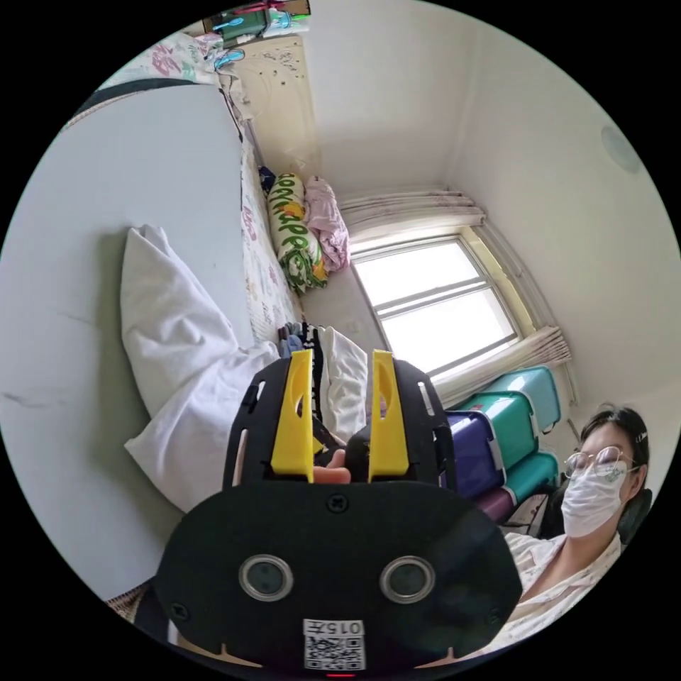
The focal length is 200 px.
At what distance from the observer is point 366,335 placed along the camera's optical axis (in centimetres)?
202.4

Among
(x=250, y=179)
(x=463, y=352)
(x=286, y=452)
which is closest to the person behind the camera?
(x=286, y=452)

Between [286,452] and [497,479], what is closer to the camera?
[286,452]

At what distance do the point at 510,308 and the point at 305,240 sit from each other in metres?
2.943

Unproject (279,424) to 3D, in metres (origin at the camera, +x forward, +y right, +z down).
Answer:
(0.075, -0.026, 0.031)

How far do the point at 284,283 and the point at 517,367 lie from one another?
2.387m

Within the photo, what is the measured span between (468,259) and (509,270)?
0.698 metres

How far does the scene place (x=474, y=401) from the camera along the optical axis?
57.72 inches

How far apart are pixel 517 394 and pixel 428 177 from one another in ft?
11.644

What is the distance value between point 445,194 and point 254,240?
3.386 m

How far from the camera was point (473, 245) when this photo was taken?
8.477 feet

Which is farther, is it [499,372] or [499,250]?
[499,250]

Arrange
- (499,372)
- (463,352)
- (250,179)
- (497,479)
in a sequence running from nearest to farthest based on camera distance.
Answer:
(497,479)
(250,179)
(499,372)
(463,352)

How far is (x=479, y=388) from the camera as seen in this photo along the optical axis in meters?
1.563

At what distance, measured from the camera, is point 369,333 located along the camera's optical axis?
6.659 feet

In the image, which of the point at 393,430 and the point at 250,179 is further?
the point at 250,179

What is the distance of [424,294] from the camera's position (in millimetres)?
2435

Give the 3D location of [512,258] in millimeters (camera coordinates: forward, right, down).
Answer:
(2115, 2490, -1325)

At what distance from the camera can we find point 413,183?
2.544 meters

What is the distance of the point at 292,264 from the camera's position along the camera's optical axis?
1.635 meters

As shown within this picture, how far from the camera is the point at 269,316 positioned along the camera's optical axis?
772 mm

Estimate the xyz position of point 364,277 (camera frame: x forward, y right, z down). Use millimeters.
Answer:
(2602, 293, -975)

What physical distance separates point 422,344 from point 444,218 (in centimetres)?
190.6
